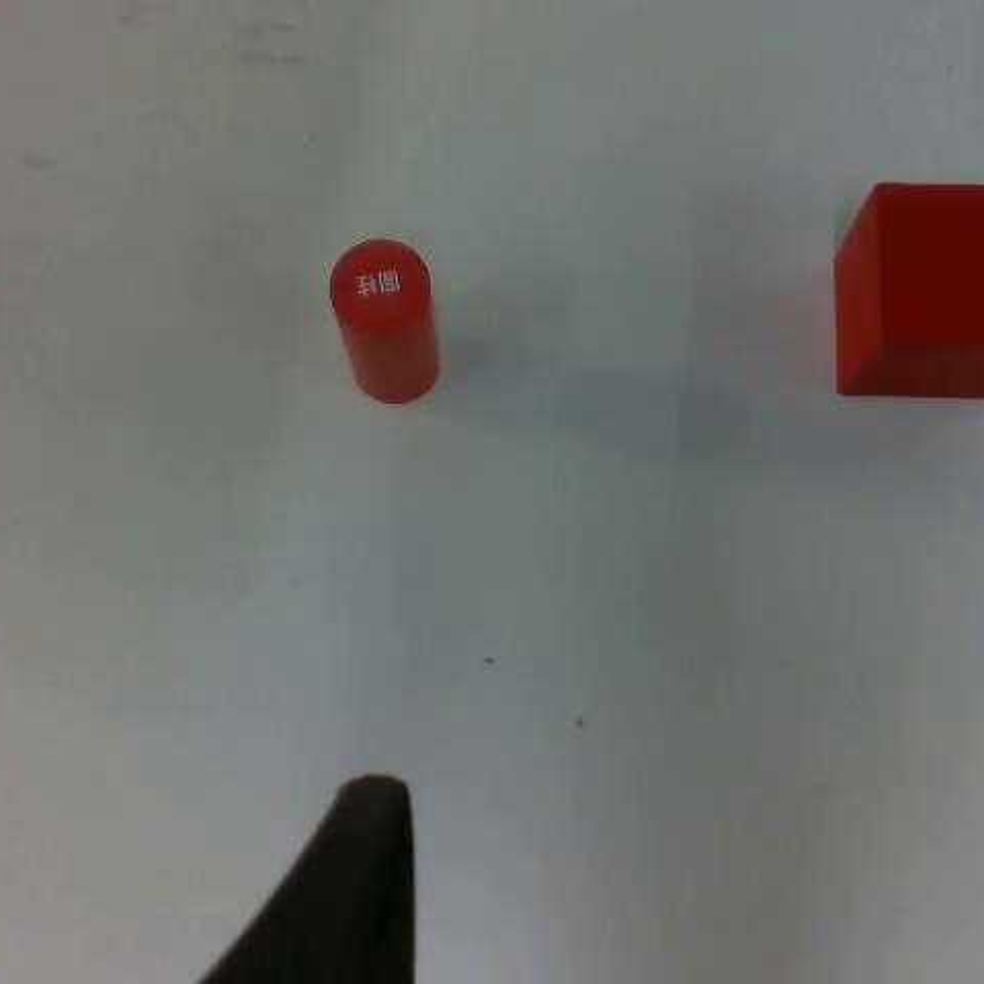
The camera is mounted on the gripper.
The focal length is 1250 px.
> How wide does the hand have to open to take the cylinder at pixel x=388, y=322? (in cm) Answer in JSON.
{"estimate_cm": 2.8}
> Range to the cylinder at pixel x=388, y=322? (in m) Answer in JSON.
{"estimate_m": 0.354}
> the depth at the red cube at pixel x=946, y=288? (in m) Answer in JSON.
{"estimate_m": 0.363}
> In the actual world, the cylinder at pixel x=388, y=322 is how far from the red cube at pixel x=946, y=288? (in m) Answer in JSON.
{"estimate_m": 0.161}
